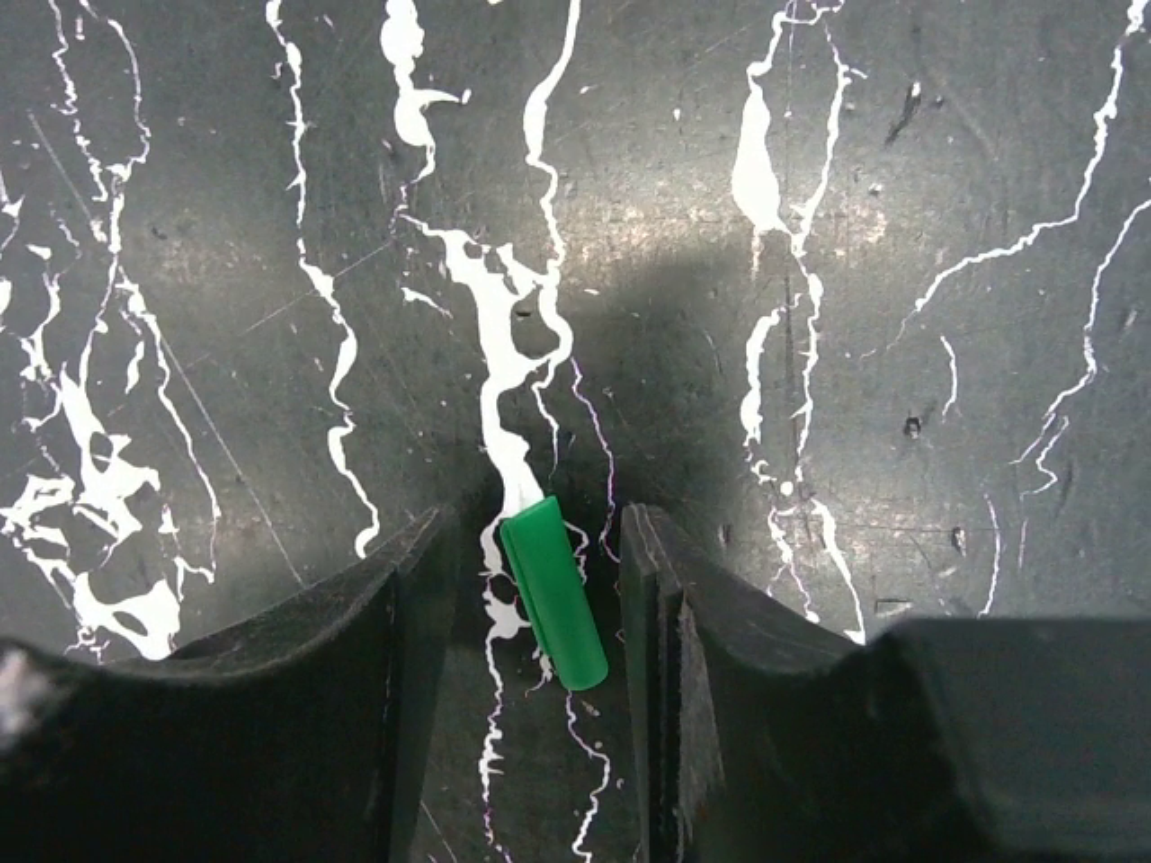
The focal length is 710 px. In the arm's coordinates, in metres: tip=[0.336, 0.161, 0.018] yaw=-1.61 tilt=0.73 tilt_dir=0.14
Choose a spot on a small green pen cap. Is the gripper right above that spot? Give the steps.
Small green pen cap: pixel (558, 597)
Going straight down, the gripper lands at: (538, 517)
Error right in the picture: about 0.005 m
Error up in the picture: about -0.017 m
Picture right, in the arm's axes = (cos(yaw), sin(yaw)) = (cos(-1.61), sin(-1.61)) = (-0.039, -0.999)
Picture up, in the arm's axes = (-sin(yaw), cos(yaw)) = (0.999, -0.039)
Move = error right * picture right + error up * picture up = 0.005 * (-0.039, -0.999) + (-0.017) * (0.999, -0.039) = (-0.017, -0.004) m
Target = tip + move = (0.336, 0.161) + (-0.017, -0.004) = (0.319, 0.157) m
Length of the move = sqrt((-0.017)^2 + (-0.004)^2) = 0.017 m
Lined up (within 0.02 m)? 0.017 < 0.02, so yes
